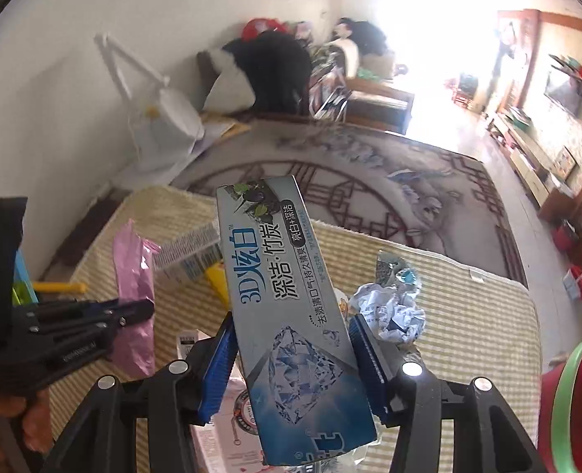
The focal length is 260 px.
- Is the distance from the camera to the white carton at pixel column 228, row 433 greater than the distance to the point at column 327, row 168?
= No
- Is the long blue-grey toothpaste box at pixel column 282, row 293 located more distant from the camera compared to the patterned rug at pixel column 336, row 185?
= No
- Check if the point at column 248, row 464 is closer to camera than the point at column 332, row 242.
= Yes
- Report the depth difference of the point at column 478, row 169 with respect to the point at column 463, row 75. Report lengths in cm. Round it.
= -253
